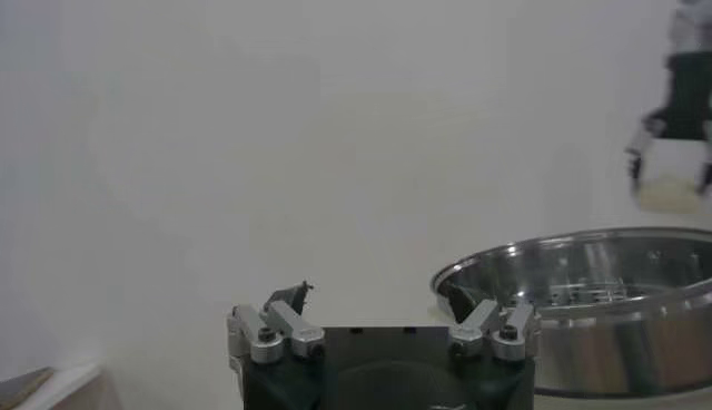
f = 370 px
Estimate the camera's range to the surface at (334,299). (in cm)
68.7
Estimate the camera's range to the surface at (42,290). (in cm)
64.4
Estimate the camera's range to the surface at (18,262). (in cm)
63.7
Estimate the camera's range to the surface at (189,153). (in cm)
64.3
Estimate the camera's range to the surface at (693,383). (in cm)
24.9
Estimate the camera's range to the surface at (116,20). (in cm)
61.1
